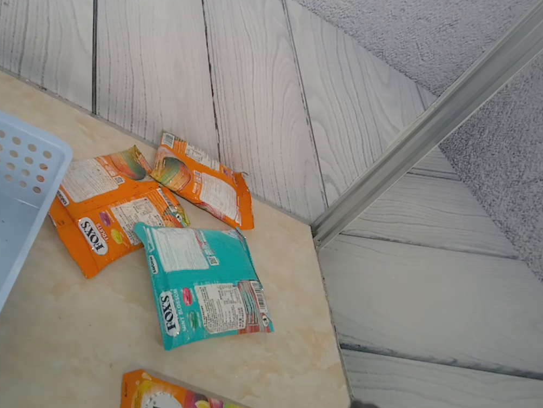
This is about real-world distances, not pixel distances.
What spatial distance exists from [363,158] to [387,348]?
25.6 cm

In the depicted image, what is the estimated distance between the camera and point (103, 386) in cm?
28.2

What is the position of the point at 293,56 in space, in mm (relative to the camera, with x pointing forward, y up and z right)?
(512, 184, 23)

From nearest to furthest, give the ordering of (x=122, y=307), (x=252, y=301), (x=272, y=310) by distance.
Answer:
(x=122, y=307) → (x=252, y=301) → (x=272, y=310)

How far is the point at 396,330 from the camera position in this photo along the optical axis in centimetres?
53.2

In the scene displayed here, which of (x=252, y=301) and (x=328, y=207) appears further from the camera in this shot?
(x=328, y=207)

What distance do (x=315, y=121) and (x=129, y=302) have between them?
0.36 meters

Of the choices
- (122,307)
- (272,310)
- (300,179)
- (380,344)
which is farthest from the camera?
(300,179)

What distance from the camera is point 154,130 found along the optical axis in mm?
532

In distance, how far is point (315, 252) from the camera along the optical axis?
0.63 meters

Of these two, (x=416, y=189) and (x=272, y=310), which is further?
(x=416, y=189)

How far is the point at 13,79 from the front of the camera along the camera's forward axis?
1.363ft

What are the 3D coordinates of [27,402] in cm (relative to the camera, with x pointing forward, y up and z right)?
(23.6, -14.0, -18.1)

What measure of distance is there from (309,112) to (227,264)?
254 millimetres

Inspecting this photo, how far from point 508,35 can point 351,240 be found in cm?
31.3

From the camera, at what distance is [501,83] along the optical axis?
0.51m

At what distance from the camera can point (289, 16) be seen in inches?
19.13

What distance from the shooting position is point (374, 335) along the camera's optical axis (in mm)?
546

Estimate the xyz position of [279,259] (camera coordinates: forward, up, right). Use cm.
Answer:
(55.0, -7.6, 0.5)

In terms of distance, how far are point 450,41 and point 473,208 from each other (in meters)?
0.21

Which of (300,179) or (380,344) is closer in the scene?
(380,344)

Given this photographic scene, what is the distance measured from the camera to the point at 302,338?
0.48 m

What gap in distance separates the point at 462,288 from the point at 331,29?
0.34m
